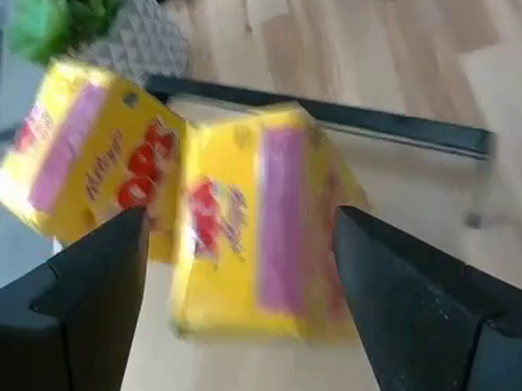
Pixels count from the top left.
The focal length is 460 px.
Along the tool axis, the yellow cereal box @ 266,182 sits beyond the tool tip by 25 mm.
